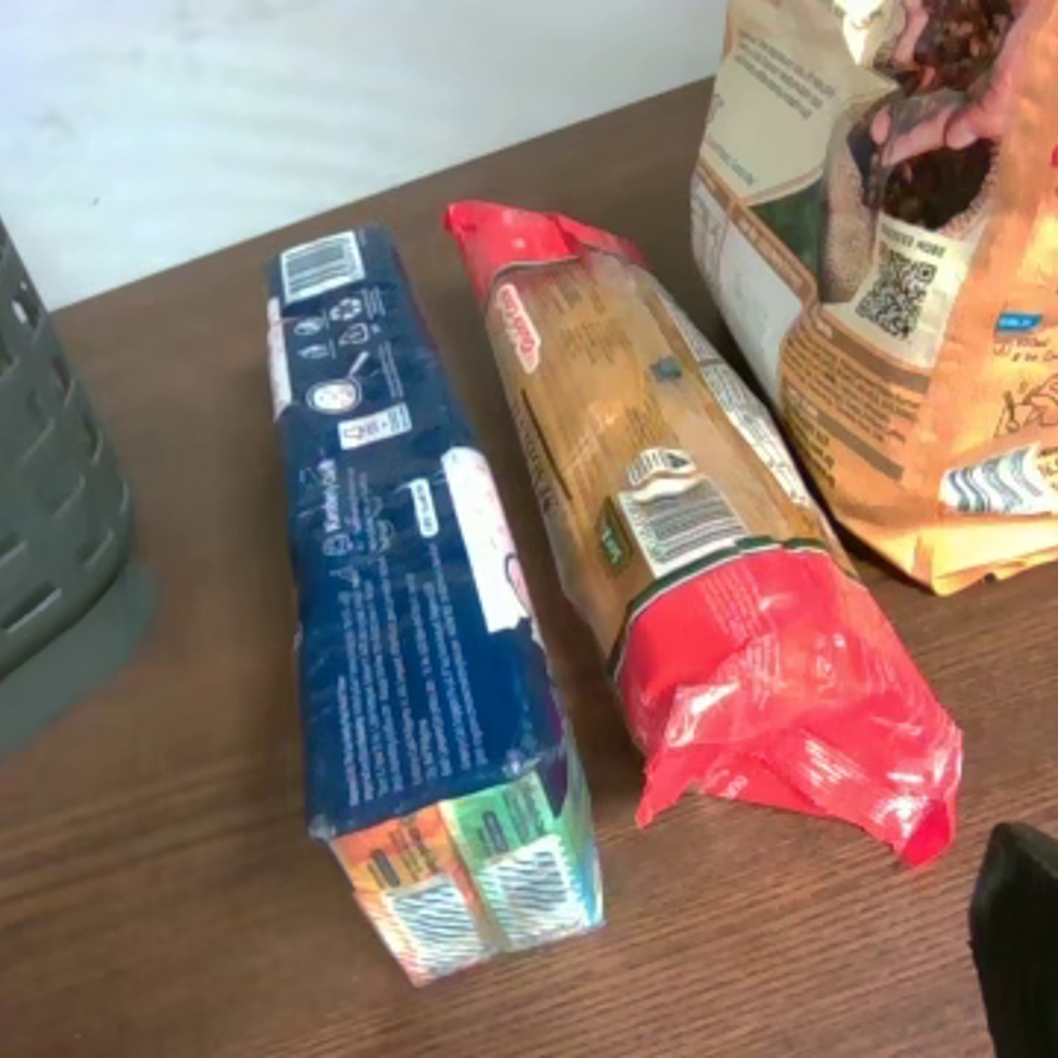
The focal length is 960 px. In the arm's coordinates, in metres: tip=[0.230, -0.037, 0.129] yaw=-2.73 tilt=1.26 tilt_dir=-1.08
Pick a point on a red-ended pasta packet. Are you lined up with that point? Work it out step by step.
Red-ended pasta packet: pixel (686, 559)
Where the gripper would land if lowered straight down: below the picture
Gap right in the picture ~ 0.029 m
Gap up in the picture ~ 0.129 m
Picture right, in the arm's axes = (cos(yaw), sin(yaw)) = (cos(-2.73), sin(-2.73)) = (-0.916, -0.400)
Picture up, in the arm's axes = (-sin(yaw), cos(yaw)) = (0.400, -0.916)
Move = gap right * picture right + gap up * picture up = 0.029 * (-0.916, -0.400) + 0.129 * (0.400, -0.916) = (0.025, -0.130) m
Goal = tip + move = (0.230, -0.037) + (0.025, -0.130) = (0.255, -0.167) m
Distance to move = sqrt(0.025**2 + (-0.130)**2) = 0.132 m
Lined up (within 0.02 m)? 0.132 >= 0.02, so no
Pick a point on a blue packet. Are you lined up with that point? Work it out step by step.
Blue packet: pixel (421, 601)
Where the gripper would land if lowered straight down: below the picture
Gap right in the picture ~ -0.033 m
Gap up in the picture ~ 0.106 m
Picture right, in the arm's axes = (cos(yaw), sin(yaw)) = (cos(-2.73), sin(-2.73)) = (-0.916, -0.400)
Picture up, in the arm's axes = (-sin(yaw), cos(yaw)) = (0.400, -0.916)
Move = gap right * picture right + gap up * picture up = -0.033 * (-0.916, -0.400) + 0.106 * (0.400, -0.916) = (0.073, -0.084) m
Goal = tip + move = (0.230, -0.037) + (0.073, -0.084) = (0.303, -0.121) m
Distance to move = sqrt(0.073**2 + (-0.084)**2) = 0.111 m
Lined up (within 0.02 m)? 0.111 >= 0.02, so no
